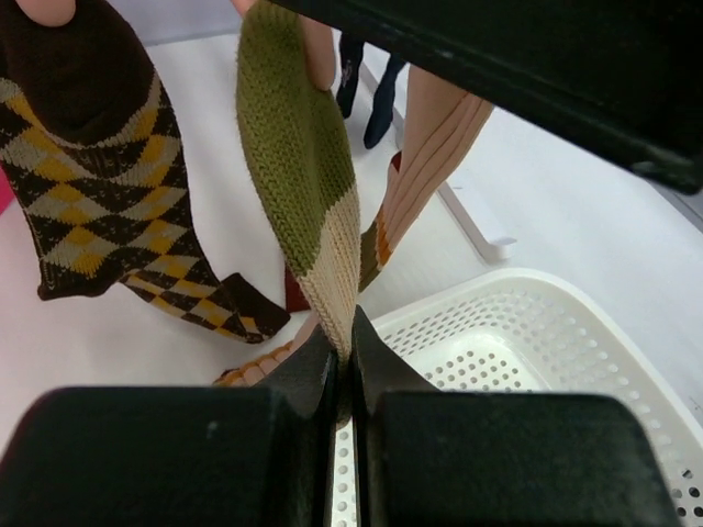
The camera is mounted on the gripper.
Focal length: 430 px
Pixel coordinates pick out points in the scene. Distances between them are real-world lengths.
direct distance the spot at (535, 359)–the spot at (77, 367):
38.2 centimeters.
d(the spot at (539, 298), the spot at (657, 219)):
30.4 centimeters.
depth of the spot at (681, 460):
30.6 centimeters.
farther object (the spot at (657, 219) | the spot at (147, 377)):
The spot at (657, 219).
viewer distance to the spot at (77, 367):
33.0 centimeters.
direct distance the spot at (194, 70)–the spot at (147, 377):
38.5 centimeters.
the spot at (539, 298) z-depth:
35.6 centimeters.
